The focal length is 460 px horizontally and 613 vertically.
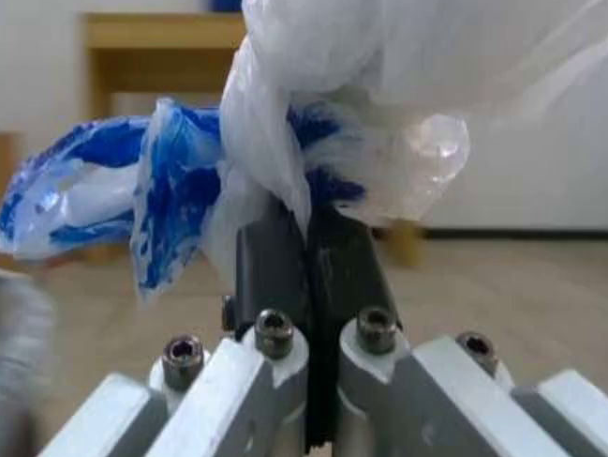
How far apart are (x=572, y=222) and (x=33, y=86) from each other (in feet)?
9.084

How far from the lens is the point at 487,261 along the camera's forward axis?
213.0 centimetres

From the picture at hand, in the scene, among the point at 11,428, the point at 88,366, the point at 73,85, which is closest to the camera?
the point at 11,428

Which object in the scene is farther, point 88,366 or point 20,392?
point 88,366

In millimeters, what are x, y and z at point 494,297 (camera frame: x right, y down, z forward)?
(682, 186, 1743)

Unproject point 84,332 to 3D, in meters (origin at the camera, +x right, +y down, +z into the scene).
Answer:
(-0.655, 0.234, 1.306)

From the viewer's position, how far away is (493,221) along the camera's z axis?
2.438 metres

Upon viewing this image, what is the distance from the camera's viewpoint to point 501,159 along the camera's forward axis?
2.406 m

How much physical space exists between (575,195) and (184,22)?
6.583 feet

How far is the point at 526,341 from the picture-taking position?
1.420 metres

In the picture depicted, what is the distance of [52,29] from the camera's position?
2.122m

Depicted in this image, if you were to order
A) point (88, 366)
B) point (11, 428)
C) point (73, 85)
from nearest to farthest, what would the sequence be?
point (11, 428) → point (88, 366) → point (73, 85)

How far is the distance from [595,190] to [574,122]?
0.918 feet

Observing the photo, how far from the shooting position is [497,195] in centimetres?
242.5

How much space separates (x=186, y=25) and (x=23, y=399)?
168.3 cm

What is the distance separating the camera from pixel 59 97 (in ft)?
7.132

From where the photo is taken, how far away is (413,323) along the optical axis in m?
1.494

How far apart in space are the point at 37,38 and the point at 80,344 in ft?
4.828

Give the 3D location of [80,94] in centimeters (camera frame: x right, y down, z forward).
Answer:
(-111.2, -49.9, 215.1)

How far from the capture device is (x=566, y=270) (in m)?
2.050

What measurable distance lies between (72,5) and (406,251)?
183.3 cm

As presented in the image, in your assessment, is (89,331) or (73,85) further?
(73,85)
